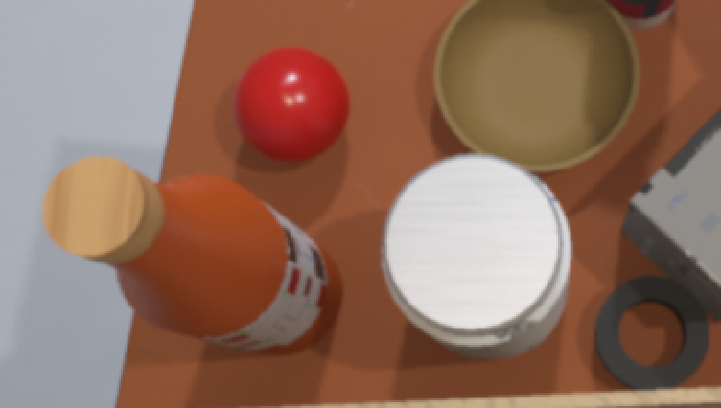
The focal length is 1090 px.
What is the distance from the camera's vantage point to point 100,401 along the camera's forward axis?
1.509 m

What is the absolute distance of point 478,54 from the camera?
0.561 metres

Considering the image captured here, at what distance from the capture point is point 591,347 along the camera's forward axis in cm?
52.9

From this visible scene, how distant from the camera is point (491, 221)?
0.418 m

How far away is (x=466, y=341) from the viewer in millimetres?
430

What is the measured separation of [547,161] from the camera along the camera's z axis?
53.3 cm
